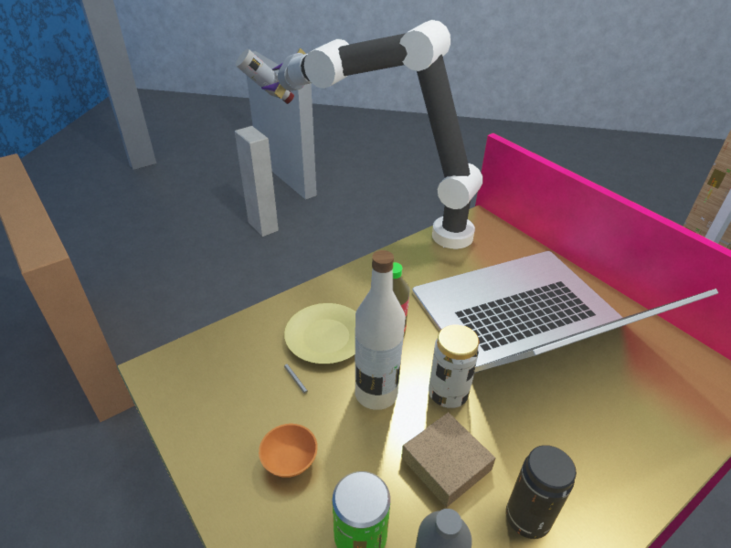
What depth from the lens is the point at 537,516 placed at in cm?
69.2

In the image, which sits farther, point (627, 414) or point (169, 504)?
point (169, 504)

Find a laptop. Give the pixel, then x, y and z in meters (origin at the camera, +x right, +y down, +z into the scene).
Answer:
(524, 308), at (0.324, 0.070, 1.074)

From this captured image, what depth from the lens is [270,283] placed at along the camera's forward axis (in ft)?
8.22

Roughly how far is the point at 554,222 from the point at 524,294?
0.707 ft

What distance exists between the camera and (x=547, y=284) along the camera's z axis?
113.3cm

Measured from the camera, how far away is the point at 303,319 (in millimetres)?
1043

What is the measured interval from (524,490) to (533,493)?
1.7 centimetres

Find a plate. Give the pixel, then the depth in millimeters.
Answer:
[323,333], 1023 millimeters

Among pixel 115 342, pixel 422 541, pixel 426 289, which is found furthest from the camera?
pixel 115 342

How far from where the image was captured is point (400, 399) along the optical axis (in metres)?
0.91

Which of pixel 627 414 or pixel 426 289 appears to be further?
pixel 426 289

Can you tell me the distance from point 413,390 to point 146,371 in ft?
1.57

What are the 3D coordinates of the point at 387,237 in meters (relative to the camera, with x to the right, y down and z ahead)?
(0.119, -0.191, 2.801)

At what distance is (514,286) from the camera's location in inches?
44.37

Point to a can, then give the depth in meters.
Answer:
(361,511), 0.652 meters

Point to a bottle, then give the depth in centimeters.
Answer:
(443, 531), 60.6 centimeters

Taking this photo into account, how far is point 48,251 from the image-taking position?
1525 millimetres

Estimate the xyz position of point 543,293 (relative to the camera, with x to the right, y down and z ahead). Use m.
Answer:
(0.373, 0.041, 1.109)

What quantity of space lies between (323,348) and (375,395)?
0.17m

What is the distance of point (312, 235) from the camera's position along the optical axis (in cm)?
280.8
